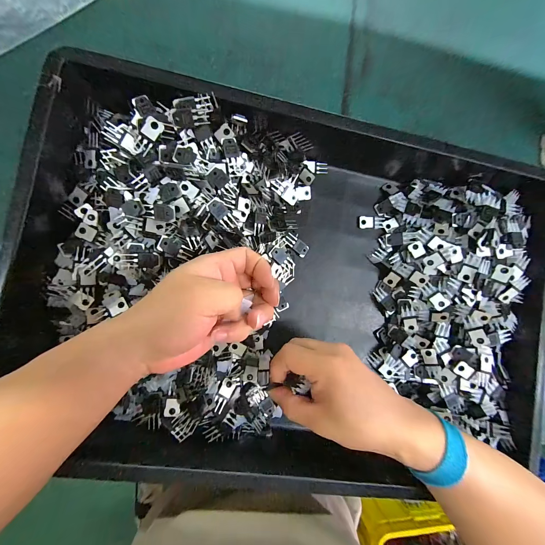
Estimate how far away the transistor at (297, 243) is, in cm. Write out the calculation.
Edge pixels: (284, 235), (307, 253)
Actual size ≈ 3.6 cm
Apparent size = sqrt((307 - 284)^2 + (253 - 235)^2) = 29 px
Focal length ≈ 250 px
Depth = focal length * actual size / apparent size = 250 * 3.6 / 29 = 31.0 cm
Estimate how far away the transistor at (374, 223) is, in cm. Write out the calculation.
Edge pixels: (357, 220), (387, 220)
Actual size ≈ 3.8 cm
Apparent size = 387 - 357 = 30 px
Depth = focal length * actual size / apparent size = 250 * 3.8 / 30 = 31.7 cm
